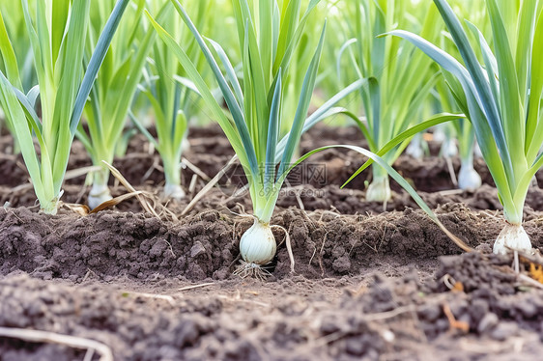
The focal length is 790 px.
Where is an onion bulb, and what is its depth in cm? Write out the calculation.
Pixel: (258, 243)
Endpoints: (255, 263), (261, 222)
Apparent size = √((261 − 255)² + (263 − 222)²) = 41 px
Real size ≈ 5.8 cm
Depth = focal length × real size ÷ apparent size = 790 × 5.8 ÷ 41 = 111.8 cm
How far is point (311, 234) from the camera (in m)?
1.14
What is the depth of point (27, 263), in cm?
109.4
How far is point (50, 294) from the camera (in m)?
0.88
